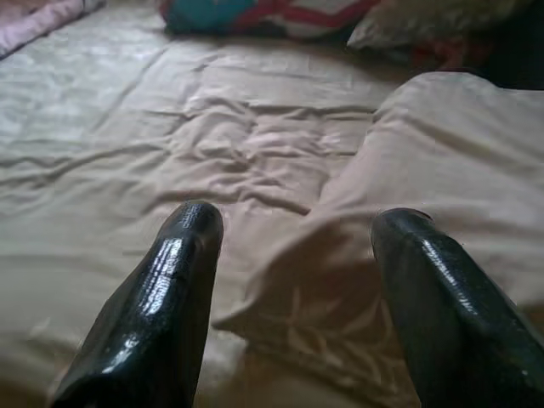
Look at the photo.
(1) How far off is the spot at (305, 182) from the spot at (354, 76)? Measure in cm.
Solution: About 47.6cm
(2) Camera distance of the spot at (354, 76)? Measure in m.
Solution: About 0.900m
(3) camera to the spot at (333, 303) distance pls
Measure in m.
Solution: About 0.335m
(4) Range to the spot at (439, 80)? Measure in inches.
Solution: About 25.1in
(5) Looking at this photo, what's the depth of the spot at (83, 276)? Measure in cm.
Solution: About 39.8cm
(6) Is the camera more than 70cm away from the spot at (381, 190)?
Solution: No
